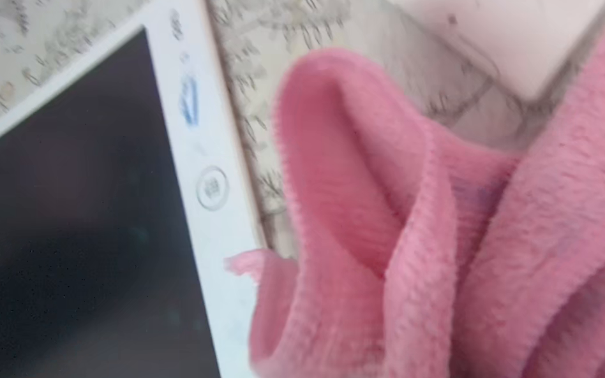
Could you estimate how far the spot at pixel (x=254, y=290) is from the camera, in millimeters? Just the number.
141
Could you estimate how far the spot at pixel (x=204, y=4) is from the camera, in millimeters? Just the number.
162
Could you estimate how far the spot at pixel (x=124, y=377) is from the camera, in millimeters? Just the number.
161
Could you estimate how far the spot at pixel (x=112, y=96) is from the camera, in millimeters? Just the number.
177
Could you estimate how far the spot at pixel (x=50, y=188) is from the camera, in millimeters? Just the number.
190
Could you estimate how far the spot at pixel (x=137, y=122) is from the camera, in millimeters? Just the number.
169
